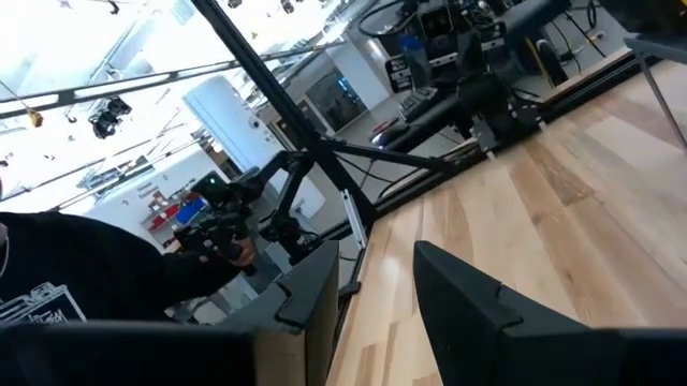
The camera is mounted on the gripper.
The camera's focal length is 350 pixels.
Figure out whether the surface at column 111, row 119 or the surface at column 586, row 211 is nearer the camera.

The surface at column 586, row 211.

Between the surface at column 663, row 198 and the surface at column 476, row 105, which is nearer the lens?

The surface at column 663, row 198.

The surface at column 200, row 83 or the surface at column 453, row 208, farther from camera?

The surface at column 200, row 83.

Give me the depth of the surface at column 617, row 278.

32.4 cm.

